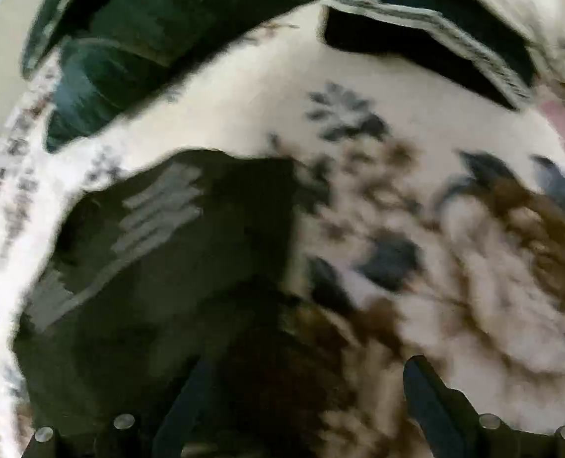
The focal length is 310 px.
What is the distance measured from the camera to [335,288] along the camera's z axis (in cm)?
24.7

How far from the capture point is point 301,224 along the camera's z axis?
0.901 feet

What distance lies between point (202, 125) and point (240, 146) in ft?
0.240

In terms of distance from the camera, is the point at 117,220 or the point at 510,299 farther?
the point at 117,220

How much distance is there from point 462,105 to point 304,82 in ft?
0.584

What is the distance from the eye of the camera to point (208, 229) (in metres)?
0.293

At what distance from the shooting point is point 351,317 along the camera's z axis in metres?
0.234

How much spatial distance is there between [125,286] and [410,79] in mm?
397

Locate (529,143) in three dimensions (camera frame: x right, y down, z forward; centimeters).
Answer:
(23.9, -9.8, 22.1)

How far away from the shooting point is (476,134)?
0.802 ft

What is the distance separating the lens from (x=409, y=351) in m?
0.209

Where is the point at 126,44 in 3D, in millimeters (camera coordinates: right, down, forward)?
(-204, -249, 308)

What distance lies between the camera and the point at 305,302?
0.252 metres

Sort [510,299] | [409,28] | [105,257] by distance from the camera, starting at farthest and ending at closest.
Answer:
[105,257] → [409,28] → [510,299]

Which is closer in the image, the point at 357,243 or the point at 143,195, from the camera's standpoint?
the point at 357,243

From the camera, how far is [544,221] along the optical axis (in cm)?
19.6

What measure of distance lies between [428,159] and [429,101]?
75 millimetres

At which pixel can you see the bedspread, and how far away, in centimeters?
(506, 263), 20.2 centimeters
